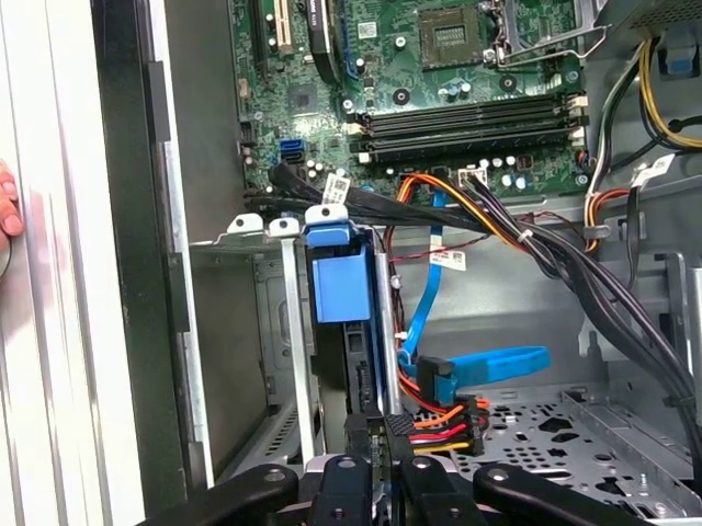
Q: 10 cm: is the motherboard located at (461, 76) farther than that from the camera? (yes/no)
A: yes
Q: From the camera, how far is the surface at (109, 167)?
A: The range from the camera to the surface at (109, 167) is 16.8 cm.
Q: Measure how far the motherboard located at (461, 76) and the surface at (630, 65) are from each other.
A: Going straight from the motherboard located at (461, 76) to the surface at (630, 65) covers 11.0 cm.
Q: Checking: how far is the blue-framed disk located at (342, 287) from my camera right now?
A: The camera sees the blue-framed disk located at (342, 287) at a depth of 17.8 cm.
